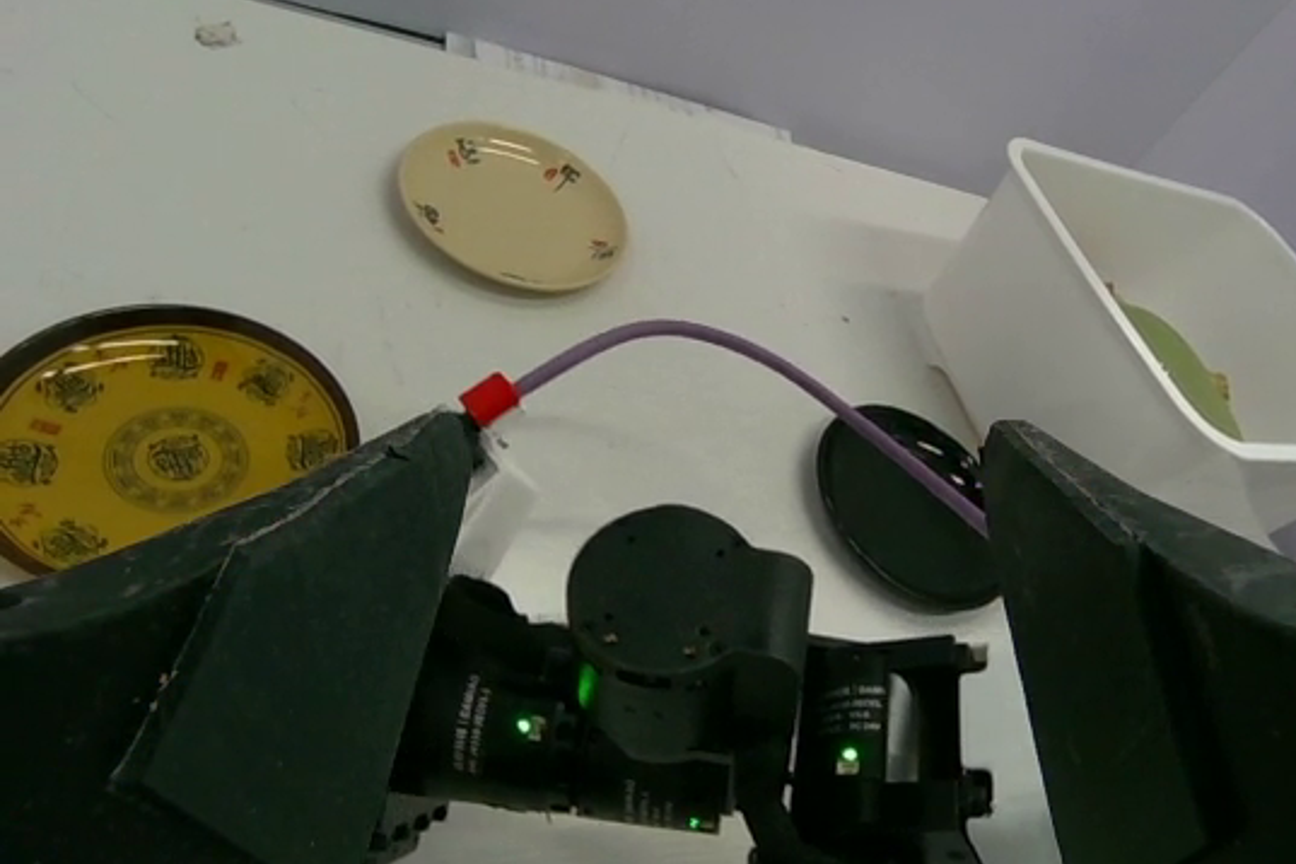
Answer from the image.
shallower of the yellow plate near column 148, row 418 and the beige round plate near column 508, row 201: the yellow plate
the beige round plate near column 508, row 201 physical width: 15 cm
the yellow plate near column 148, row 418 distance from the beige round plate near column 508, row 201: 26 cm
